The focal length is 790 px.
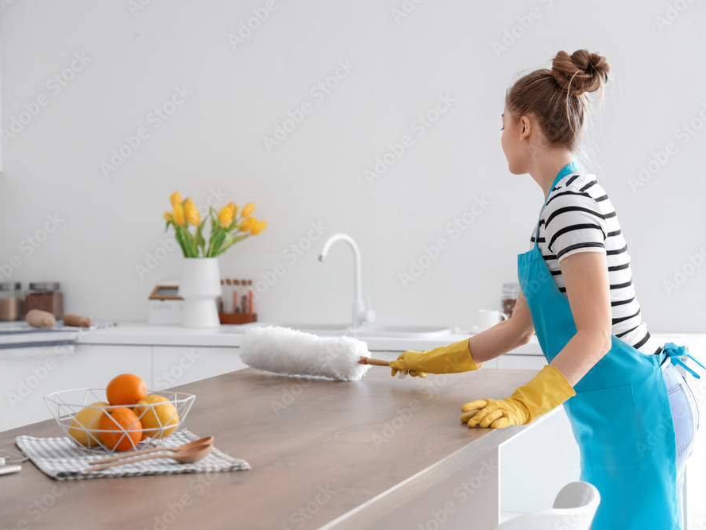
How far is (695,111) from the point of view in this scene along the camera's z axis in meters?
2.65

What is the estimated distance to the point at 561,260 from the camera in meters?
1.26

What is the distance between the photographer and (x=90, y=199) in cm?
334

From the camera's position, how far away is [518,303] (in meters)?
1.54

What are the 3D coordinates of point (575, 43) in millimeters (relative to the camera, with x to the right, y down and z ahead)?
(777, -774, 2770)

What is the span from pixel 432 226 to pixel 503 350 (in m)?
1.41

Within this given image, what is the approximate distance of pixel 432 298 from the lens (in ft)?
9.66

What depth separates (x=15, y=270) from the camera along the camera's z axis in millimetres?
3431

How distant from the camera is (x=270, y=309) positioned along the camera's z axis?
3.14 m

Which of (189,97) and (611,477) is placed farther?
(189,97)

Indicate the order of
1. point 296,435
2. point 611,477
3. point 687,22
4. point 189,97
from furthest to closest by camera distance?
point 189,97, point 687,22, point 611,477, point 296,435

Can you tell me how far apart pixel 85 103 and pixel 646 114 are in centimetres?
223

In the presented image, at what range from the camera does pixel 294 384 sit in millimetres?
1552

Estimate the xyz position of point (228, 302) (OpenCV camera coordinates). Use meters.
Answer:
(-0.50, 0.15, 3.15)

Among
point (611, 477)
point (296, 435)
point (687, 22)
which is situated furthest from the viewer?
point (687, 22)

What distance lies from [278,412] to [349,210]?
181cm

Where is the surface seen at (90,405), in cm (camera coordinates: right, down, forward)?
(-34, 18, 103)

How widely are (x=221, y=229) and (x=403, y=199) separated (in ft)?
2.29

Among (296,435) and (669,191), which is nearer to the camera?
(296,435)

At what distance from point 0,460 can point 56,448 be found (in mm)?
101

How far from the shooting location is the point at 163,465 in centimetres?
93

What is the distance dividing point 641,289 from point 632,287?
1425 millimetres

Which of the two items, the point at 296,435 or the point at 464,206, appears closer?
the point at 296,435
